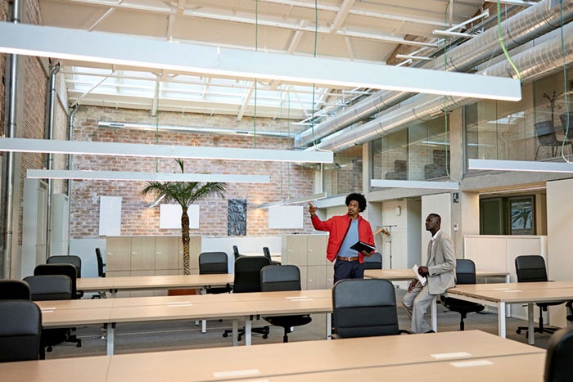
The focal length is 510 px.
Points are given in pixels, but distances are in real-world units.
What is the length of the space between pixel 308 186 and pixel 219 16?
7957 millimetres

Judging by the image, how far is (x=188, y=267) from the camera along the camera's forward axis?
416 inches

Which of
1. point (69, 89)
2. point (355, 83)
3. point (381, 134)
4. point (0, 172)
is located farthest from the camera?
point (69, 89)

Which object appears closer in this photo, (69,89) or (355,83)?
(355,83)

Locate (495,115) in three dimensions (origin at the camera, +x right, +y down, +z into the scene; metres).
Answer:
(3.47, -1.25, 8.42)

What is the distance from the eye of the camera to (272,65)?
3.04 m

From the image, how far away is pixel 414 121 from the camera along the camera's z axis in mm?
9086

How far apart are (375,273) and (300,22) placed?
4.47 m

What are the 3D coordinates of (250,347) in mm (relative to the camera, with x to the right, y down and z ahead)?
(-227, 974, 3158)

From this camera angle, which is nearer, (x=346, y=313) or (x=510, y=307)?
(x=346, y=313)

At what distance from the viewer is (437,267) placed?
5.62m

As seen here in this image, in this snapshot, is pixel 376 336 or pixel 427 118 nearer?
pixel 376 336

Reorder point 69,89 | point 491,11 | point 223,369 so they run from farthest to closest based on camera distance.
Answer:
point 69,89 → point 491,11 → point 223,369

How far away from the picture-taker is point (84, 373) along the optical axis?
102 inches

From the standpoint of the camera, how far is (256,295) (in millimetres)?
5250

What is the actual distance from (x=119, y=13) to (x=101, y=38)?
23.2 ft

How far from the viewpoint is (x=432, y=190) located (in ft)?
33.2

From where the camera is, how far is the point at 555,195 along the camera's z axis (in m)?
7.36

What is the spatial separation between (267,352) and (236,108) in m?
11.8

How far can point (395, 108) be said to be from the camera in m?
10.5

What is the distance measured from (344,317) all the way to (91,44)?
2417 millimetres

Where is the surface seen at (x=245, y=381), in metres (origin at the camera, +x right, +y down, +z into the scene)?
(-0.20, 0.93, 2.47)

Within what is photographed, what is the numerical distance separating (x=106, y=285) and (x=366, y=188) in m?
7.74
